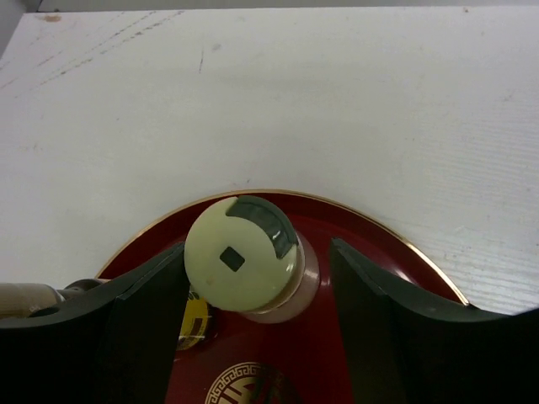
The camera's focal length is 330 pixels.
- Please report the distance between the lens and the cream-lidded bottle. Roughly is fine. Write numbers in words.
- Twelve centimetres.
